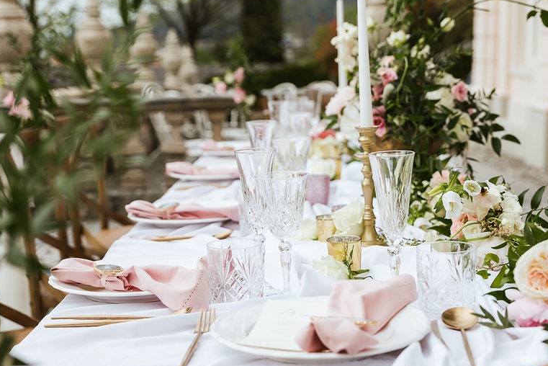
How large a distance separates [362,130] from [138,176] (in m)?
4.26

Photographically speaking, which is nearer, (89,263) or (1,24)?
(89,263)

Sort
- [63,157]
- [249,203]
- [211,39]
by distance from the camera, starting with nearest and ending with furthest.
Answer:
[63,157], [249,203], [211,39]

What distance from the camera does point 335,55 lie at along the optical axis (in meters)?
15.7

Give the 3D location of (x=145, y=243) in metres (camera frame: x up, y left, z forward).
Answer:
(-0.15, 0.31, 1.63)

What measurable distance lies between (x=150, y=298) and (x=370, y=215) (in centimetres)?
54

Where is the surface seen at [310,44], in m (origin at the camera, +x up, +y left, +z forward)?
(4.16, -1.08, 20.20)

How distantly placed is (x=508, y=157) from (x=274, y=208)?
741 centimetres

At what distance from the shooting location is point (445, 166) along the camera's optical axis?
166 centimetres

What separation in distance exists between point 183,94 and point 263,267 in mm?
4586

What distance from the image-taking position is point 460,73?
51.2ft

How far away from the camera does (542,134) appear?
271 inches

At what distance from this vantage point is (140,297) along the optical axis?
1.25 meters

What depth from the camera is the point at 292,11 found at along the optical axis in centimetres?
2099

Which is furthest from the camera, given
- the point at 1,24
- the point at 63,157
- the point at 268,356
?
the point at 1,24

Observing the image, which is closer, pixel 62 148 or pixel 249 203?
pixel 62 148

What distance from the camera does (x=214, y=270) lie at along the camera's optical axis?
3.96 feet

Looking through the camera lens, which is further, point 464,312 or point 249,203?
point 249,203

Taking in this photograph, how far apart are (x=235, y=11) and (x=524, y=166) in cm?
1390

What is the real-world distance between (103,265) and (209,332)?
37 centimetres

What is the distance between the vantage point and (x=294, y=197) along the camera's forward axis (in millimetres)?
1239

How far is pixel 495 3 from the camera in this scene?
915 cm

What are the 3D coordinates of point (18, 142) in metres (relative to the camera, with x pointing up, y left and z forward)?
(0.04, 0.26, 0.70)
